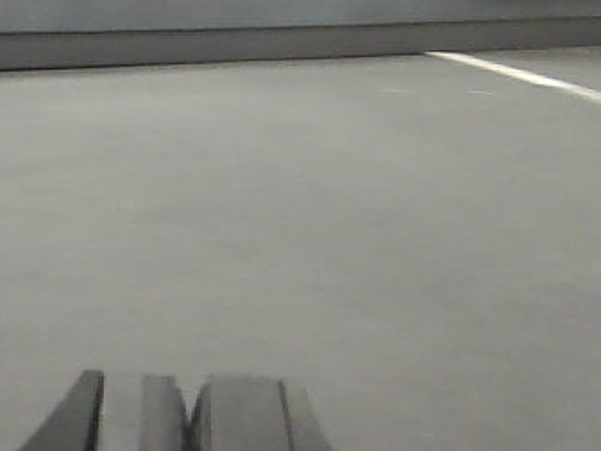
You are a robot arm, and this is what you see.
- Which one is closer up, the surface at column 143, row 380 or the surface at column 127, row 199?
= surface at column 143, row 380
- Going by depth from the camera, is the surface at column 27, row 113 the nearer one relative to the surface at column 2, row 358? (Y/N)
= N
- which of the surface at column 460, row 274 and the surface at column 435, row 115 does the camera see from farther away
= surface at column 435, row 115
- For this image, determine the depth of the surface at column 262, row 312. Measure in cm.
= 47.3
- For the log: distance between the surface at column 435, row 115 and the surface at column 27, row 113, in cm?
= 39.3
- Can you estimate how far the surface at column 143, row 380 is from the surface at column 460, row 274, in cm?
= 44.6
- How much distance lies between the surface at column 127, row 199 and the surface at column 262, row 312, point to point, in cm?
= 18.1
